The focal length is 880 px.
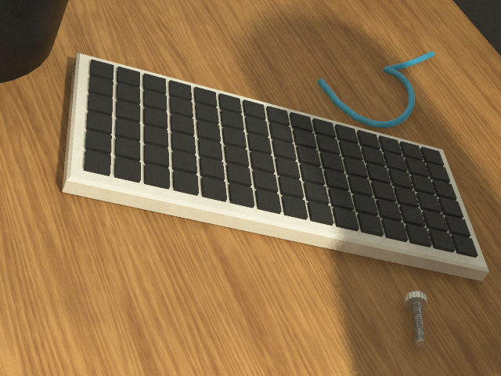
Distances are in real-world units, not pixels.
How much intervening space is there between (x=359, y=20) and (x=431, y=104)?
0.397 ft

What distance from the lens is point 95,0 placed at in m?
0.697

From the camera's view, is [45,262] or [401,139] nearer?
[45,262]

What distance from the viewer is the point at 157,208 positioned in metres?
0.547

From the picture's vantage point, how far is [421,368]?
0.544 m

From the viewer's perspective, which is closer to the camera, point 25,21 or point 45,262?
point 45,262

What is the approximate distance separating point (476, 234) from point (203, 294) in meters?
0.251

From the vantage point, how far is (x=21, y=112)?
57.0cm

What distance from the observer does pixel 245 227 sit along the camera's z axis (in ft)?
1.858

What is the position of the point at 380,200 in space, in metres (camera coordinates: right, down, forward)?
(0.092, 0.009, 0.624)

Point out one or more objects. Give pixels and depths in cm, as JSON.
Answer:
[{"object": "keyboard", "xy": [262, 169], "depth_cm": 59.8}]

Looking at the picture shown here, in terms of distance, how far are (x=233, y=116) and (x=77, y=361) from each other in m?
0.237

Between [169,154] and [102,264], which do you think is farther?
[169,154]

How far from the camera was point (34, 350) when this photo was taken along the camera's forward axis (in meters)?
0.446

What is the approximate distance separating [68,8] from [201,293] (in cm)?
27.6

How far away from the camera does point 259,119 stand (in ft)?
2.089

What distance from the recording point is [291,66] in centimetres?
74.1

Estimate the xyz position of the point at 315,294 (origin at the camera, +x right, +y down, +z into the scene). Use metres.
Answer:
(0.041, 0.067, 0.555)
